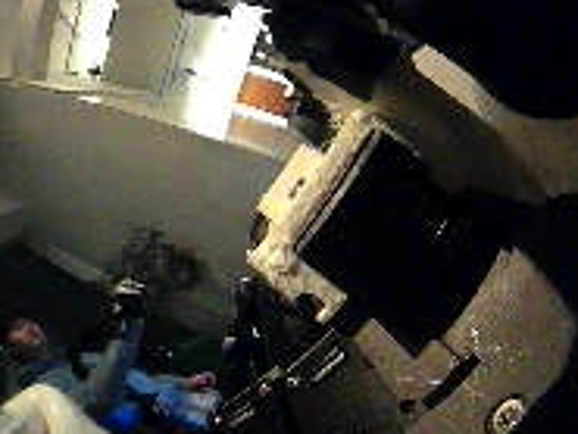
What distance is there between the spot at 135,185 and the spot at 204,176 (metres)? Approx. 0.64 m.
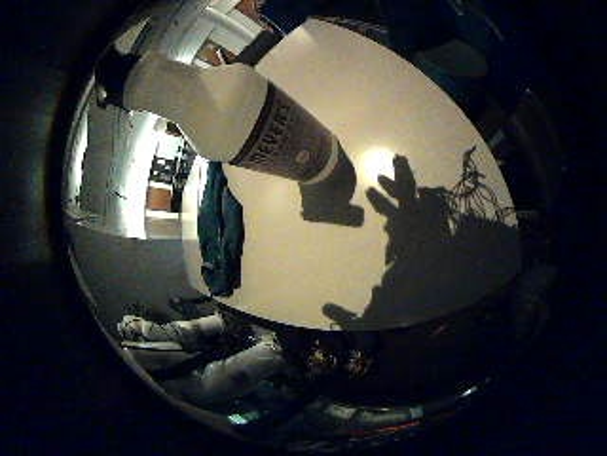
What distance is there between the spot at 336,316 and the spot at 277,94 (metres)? Approx. 0.25 m.
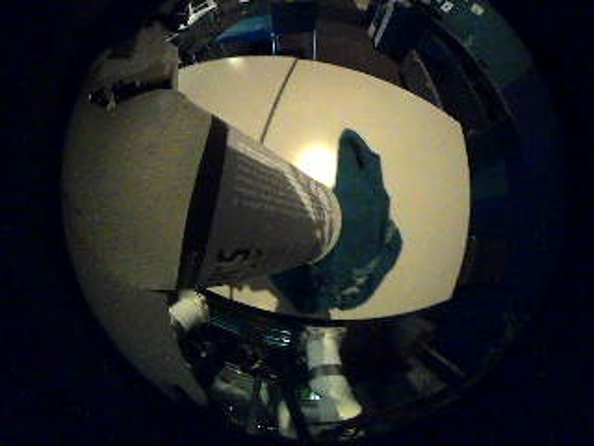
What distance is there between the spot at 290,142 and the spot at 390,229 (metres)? Approx. 0.35 m.
